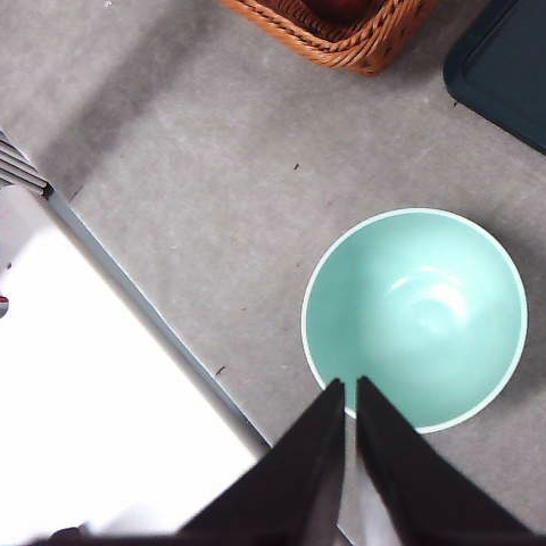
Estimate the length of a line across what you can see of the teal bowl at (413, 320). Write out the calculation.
Actual size ≈ 10.8 cm
Opposite edges: (310, 280), (521, 352)
Apparent size = √((521 - 310)² + (352 - 280)²) = 223 px
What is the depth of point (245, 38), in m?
0.433
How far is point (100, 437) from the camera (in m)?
0.375
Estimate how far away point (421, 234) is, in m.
0.286
